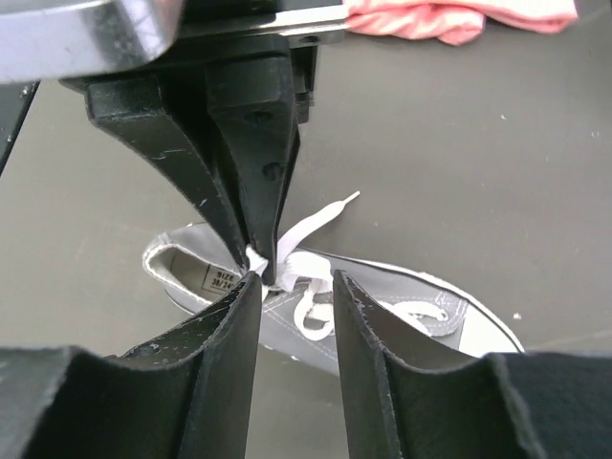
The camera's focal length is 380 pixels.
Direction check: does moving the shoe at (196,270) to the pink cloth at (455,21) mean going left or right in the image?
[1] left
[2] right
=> [2]
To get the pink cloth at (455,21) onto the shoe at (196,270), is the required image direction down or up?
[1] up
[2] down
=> [2]
